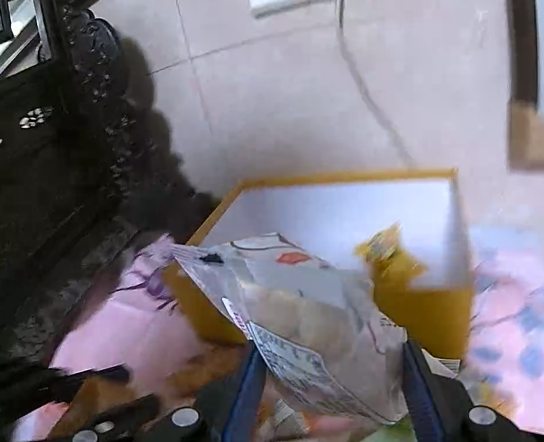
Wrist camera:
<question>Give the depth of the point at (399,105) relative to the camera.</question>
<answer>448 millimetres</answer>
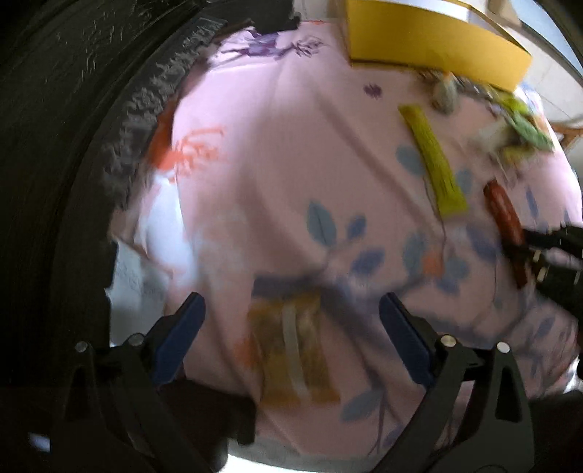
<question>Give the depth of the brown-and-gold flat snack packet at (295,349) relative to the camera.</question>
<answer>166 millimetres</answer>
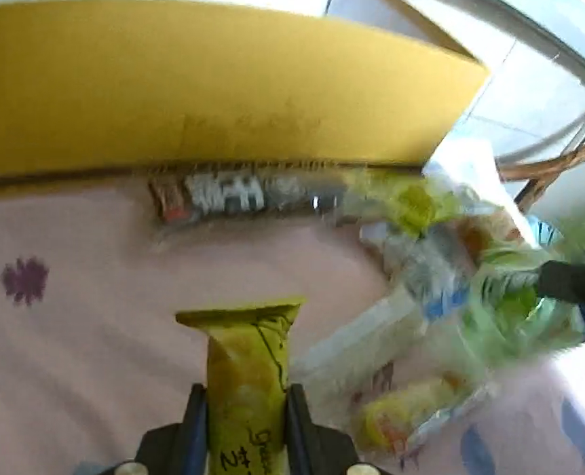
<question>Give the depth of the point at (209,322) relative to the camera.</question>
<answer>116 millimetres</answer>
